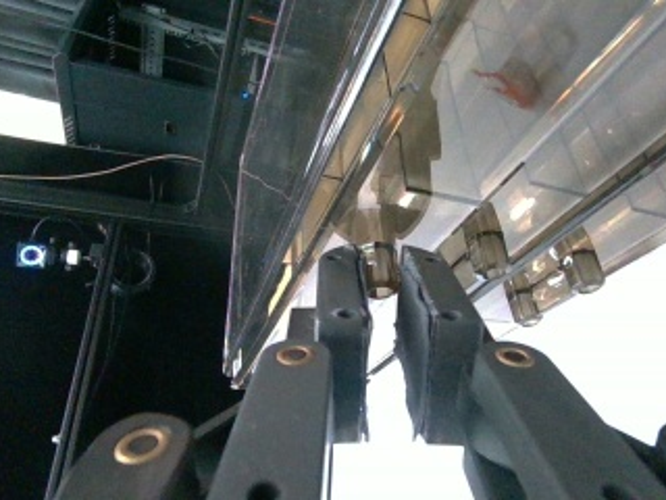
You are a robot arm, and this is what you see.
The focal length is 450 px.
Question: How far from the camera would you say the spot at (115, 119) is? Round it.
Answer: 4 ft

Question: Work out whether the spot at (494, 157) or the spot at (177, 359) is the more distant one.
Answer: The spot at (177, 359)

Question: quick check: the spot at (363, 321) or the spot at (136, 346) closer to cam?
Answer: The spot at (363, 321)

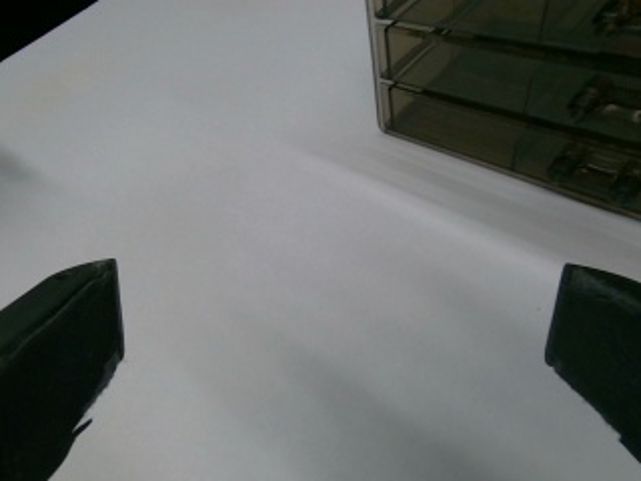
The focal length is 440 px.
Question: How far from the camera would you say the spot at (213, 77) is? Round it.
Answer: 1 ft

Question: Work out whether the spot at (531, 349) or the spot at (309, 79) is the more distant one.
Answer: The spot at (309, 79)

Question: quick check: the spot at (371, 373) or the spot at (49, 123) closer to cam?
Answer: The spot at (371, 373)

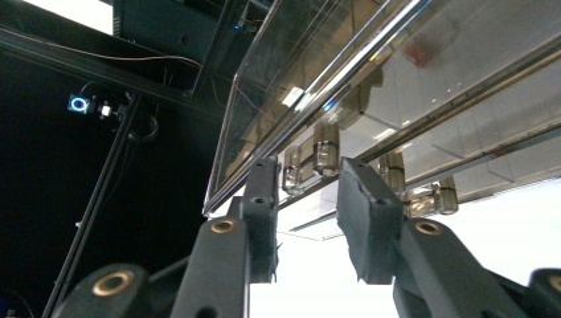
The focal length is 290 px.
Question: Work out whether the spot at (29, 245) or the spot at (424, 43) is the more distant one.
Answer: The spot at (29, 245)

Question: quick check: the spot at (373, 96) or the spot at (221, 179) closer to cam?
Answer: The spot at (373, 96)

